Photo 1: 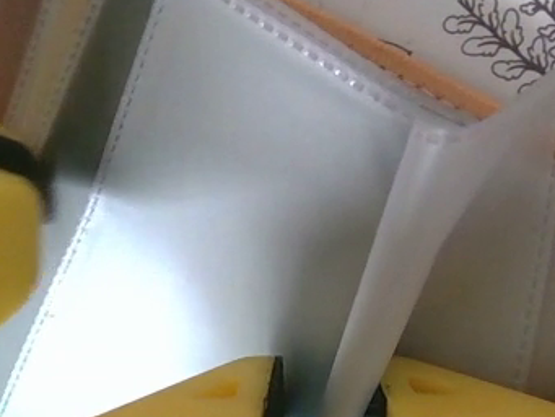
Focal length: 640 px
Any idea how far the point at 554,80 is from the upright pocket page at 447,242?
~1.0 in

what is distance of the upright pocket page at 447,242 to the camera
Approximately 3.1 in.

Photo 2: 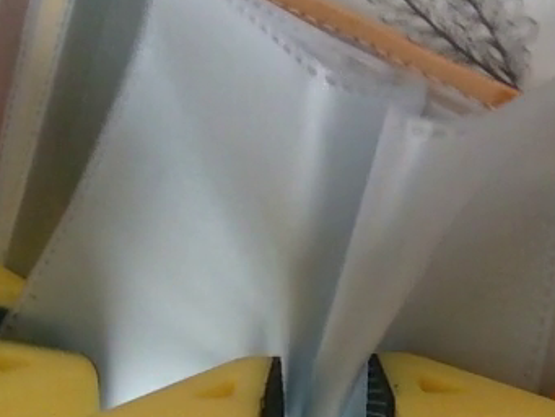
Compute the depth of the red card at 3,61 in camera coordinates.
I'd estimate 4.6 in.

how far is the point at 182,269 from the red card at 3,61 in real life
About 2.1 in apart.

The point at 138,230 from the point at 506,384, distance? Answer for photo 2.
Roughly 2.3 in.

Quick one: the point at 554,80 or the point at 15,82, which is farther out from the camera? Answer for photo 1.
My answer is the point at 15,82.

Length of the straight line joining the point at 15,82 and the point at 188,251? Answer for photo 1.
About 1.6 in apart.

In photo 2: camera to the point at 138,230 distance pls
The depth is 4.1 in.

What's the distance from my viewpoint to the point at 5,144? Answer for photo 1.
Roughly 3.8 in from the viewpoint.

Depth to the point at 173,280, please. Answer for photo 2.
Depth: 4.1 in.

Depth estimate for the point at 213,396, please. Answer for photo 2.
3.2 in or so.

